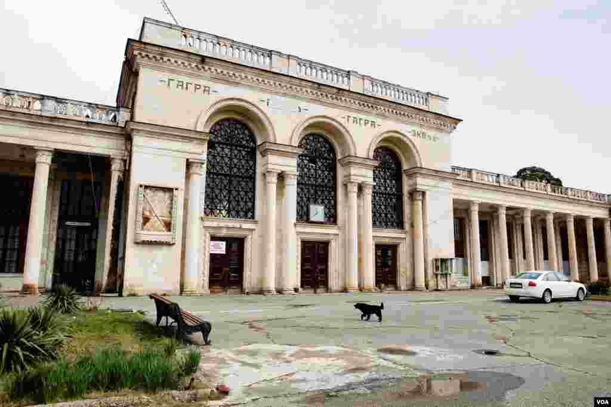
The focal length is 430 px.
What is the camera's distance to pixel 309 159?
2145 centimetres

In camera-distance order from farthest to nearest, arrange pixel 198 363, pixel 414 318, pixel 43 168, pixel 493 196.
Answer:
pixel 493 196 > pixel 43 168 > pixel 414 318 > pixel 198 363

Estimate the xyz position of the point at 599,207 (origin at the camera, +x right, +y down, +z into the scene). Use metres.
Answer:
(24.85, 0.33, 36.09)

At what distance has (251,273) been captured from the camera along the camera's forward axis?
19.0 meters

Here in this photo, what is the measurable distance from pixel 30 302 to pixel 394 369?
37.5ft

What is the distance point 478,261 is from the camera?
26.9 m

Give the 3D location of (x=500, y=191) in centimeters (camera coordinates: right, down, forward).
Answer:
(1329, -83, 2912)

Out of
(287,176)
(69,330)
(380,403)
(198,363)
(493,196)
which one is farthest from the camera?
(493,196)

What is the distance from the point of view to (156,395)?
14.5ft

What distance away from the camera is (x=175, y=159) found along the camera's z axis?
57.1 feet

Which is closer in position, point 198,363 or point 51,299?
point 198,363

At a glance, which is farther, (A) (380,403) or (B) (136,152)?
(B) (136,152)

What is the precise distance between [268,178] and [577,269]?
27013 mm

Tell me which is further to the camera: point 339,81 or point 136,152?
point 339,81

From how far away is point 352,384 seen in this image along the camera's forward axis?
5090mm

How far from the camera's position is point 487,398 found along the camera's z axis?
4539 mm

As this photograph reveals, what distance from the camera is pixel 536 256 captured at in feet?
117

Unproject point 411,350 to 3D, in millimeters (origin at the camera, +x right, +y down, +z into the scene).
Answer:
(1741, 2418, 7016)

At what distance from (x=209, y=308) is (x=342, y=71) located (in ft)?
49.2

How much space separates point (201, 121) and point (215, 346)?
12.8 m

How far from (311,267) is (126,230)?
859 cm

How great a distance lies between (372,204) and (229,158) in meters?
8.13

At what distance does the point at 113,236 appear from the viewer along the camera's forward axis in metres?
16.8
